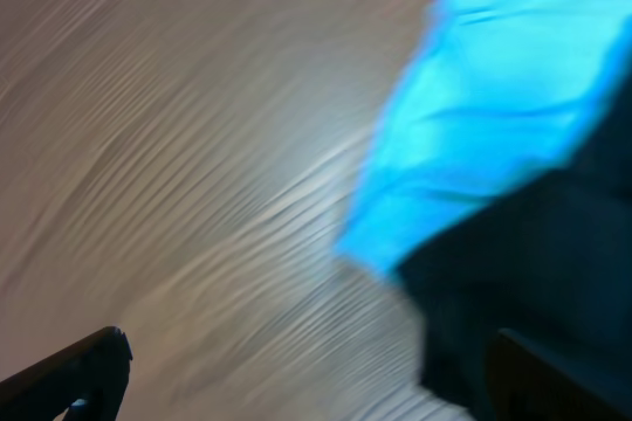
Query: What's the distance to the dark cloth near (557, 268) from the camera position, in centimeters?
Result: 24
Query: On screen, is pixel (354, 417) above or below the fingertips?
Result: below
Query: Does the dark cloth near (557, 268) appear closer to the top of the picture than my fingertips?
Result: yes
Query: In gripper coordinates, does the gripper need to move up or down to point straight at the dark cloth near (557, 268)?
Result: down
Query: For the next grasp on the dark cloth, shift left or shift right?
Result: right
